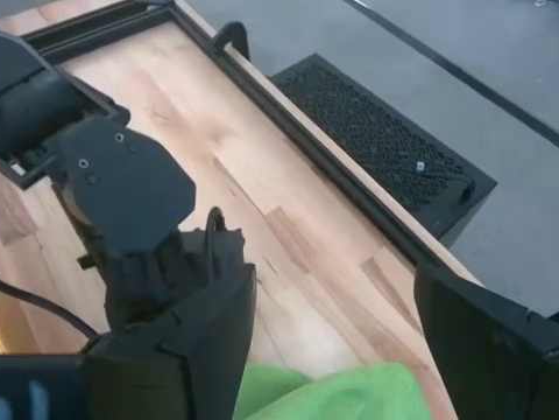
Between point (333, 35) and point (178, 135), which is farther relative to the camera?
point (333, 35)

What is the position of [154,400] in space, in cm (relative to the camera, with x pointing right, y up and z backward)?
(-1.6, -2.4, -4.9)

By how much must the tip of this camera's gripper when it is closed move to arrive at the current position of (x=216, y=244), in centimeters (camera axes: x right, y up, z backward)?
(-6.6, -0.8, -19.1)

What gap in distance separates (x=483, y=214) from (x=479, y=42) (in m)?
1.133

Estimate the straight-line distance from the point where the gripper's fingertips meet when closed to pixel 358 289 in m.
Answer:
0.307

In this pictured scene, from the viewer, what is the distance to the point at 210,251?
292 mm

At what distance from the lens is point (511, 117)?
1.671 meters

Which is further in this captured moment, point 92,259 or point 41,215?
point 41,215

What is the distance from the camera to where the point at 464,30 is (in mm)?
2048

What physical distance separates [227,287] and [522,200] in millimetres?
1653

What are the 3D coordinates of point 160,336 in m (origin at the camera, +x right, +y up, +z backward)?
(-0.020, -0.021, -0.065)

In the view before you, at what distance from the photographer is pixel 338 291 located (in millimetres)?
401

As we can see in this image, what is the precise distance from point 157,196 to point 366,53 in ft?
6.610

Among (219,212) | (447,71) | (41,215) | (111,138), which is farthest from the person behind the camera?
(447,71)

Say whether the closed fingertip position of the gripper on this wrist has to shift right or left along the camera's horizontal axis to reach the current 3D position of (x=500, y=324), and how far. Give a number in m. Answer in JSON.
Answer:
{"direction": "right", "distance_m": 0.023}

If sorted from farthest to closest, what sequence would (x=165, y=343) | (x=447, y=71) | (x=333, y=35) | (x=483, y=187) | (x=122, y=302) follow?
(x=333, y=35) → (x=447, y=71) → (x=483, y=187) → (x=122, y=302) → (x=165, y=343)

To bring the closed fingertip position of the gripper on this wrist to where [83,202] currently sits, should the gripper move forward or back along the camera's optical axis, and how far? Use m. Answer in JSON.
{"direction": "forward", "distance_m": 0.097}

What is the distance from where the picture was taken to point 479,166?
1530mm

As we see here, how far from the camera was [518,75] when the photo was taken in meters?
1.828

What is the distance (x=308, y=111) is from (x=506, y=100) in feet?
4.311

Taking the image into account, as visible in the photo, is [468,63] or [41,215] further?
[468,63]

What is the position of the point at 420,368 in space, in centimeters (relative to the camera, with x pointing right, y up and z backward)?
(13.7, -15.2, -35.5)

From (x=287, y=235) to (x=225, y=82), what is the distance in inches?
11.15

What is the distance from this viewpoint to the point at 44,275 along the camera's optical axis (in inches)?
16.70

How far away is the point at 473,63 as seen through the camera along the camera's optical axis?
1890 millimetres

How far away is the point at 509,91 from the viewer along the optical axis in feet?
5.801

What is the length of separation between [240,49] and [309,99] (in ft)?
1.149
